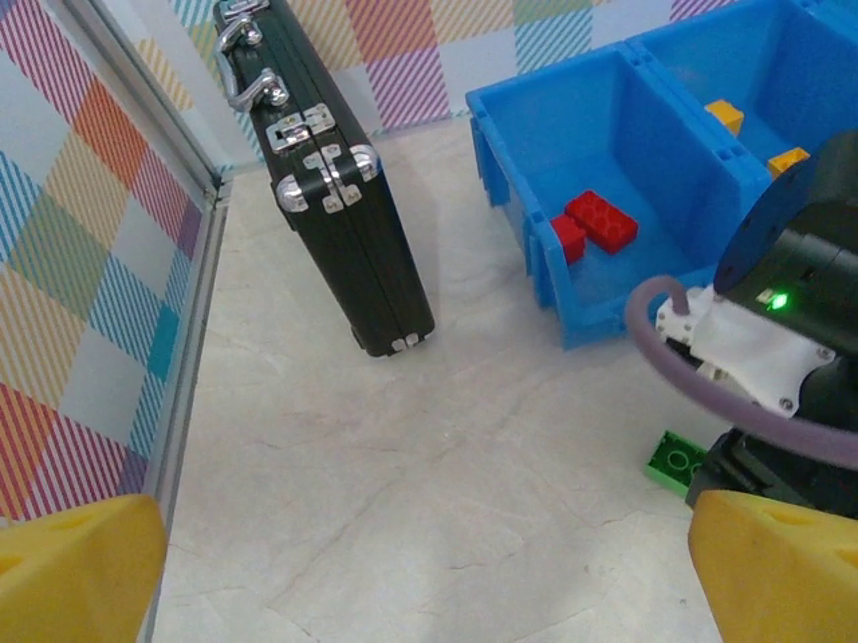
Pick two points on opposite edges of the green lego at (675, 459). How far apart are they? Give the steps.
Actual span ≈ 3.6 cm
Opposite edges: (663, 485), (686, 439)
Apparent span = √((686 − 663)² + (485 − 439)²) = 51 px
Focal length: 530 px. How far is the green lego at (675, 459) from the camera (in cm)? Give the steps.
Depth = focal length × actual span / apparent span = 530 × 3.6 / 51 = 37.4 cm
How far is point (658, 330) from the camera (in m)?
0.283
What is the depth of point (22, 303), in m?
0.410
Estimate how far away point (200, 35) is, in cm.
56.8
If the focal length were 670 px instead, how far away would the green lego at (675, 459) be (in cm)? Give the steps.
Depth = focal length × actual span / apparent span = 670 × 3.6 / 51 = 47.3 cm
